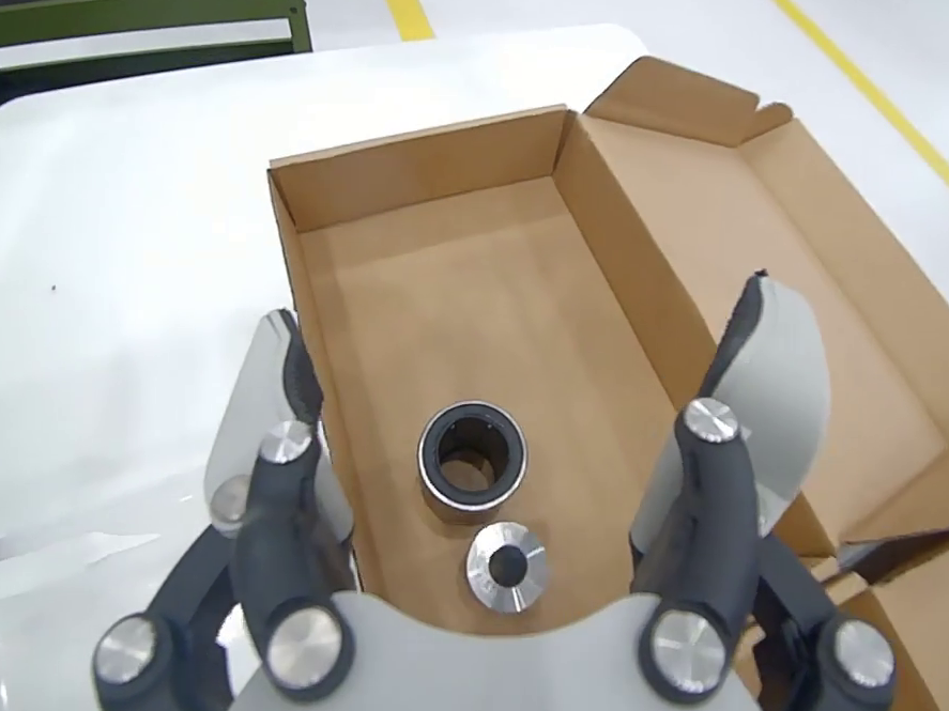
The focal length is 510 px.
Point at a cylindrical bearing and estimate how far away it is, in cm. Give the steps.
Location: (473, 449)
Opposite edges: (472, 401), (472, 521)
Size in pixels = 521 - 401 = 120 px
Real size: about 6.0 cm
Depth = focal length * real size / size in pixels = 510 * 6.0 / 120 = 25.5 cm
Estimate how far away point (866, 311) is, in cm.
39.8
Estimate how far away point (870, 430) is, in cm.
31.1
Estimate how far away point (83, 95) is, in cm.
40.9
